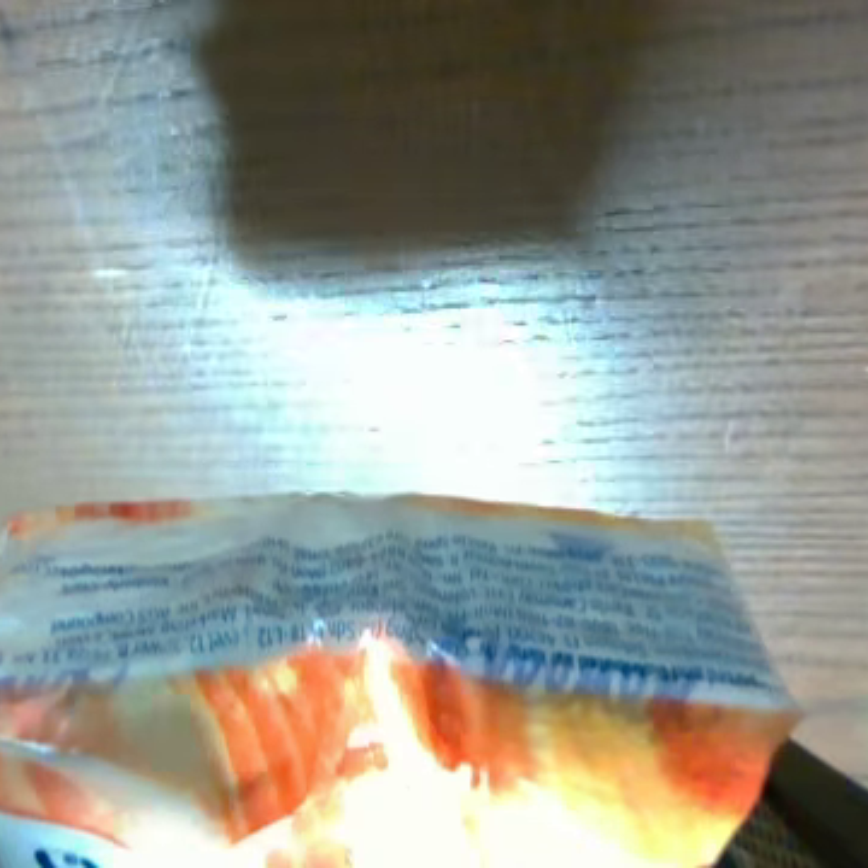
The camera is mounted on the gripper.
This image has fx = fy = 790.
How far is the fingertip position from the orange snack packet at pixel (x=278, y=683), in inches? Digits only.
1.7
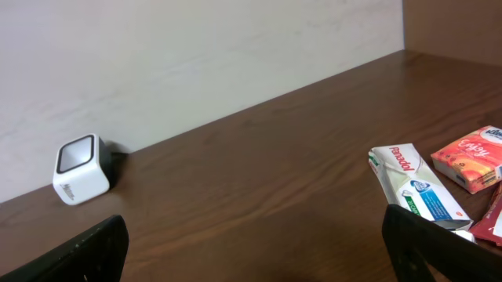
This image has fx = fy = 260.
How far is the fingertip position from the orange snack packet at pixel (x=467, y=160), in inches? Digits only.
11.4
